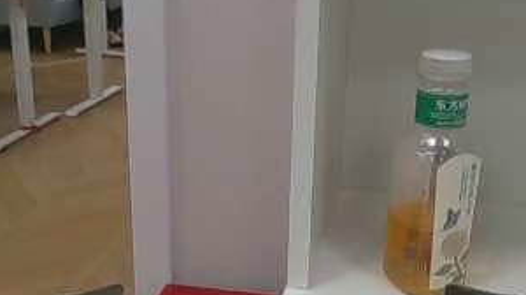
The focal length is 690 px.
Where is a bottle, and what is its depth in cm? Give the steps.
Position in the image: (435, 181)
Edges: (395, 168), (477, 179)
Span in pixels = √((477 - 395)² + (179 - 168)²) = 83 px
Physical span ≈ 6.4 cm
Distance = focal length × physical span / span in pixels = 690 × 6.4 / 83 = 53.2 cm
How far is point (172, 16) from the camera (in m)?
0.795
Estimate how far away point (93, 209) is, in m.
2.504
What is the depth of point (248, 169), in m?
0.830
